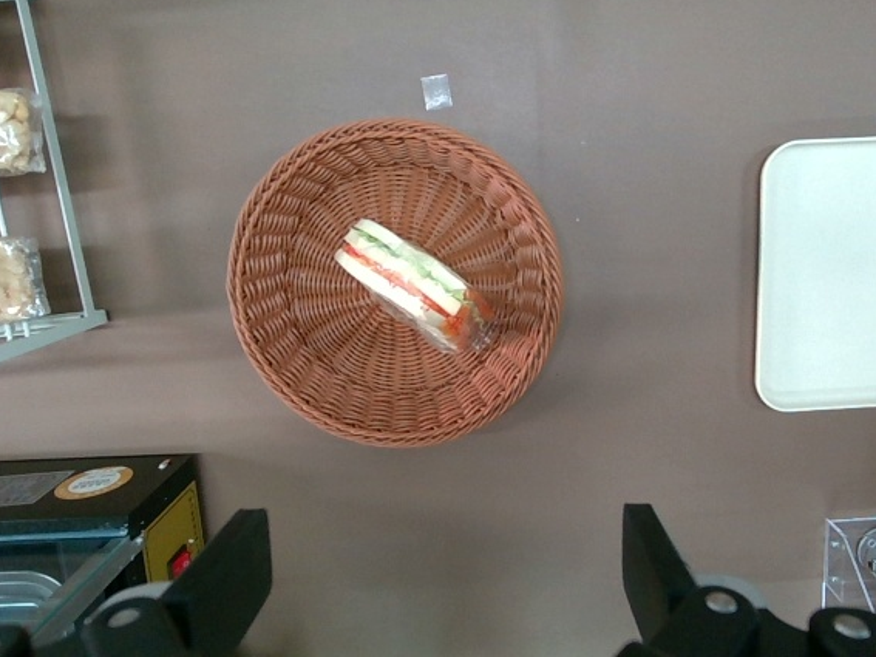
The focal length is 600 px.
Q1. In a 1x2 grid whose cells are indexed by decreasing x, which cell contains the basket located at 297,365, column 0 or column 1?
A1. column 1

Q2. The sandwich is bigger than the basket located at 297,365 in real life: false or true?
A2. false

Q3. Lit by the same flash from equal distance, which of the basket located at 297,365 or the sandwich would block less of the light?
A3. the sandwich

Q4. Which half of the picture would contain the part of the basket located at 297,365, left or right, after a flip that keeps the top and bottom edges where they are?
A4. right

